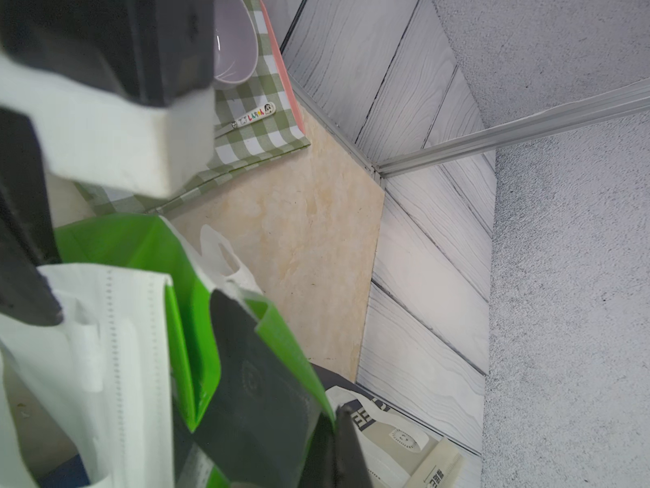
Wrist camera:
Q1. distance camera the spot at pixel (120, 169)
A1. 6.7 centimeters

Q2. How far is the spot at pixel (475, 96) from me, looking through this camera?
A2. 48.0 centimeters

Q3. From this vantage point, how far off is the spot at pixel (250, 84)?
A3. 39.7 centimeters

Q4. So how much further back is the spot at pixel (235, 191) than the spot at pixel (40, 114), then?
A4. 32.3 centimeters

